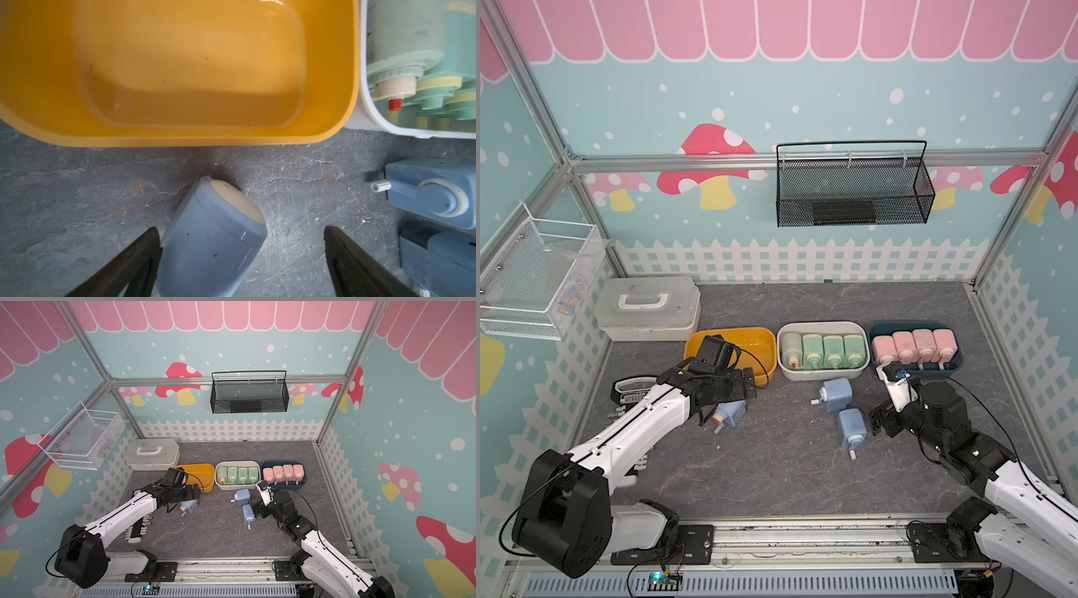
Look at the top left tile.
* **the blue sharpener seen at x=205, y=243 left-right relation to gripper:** Left.
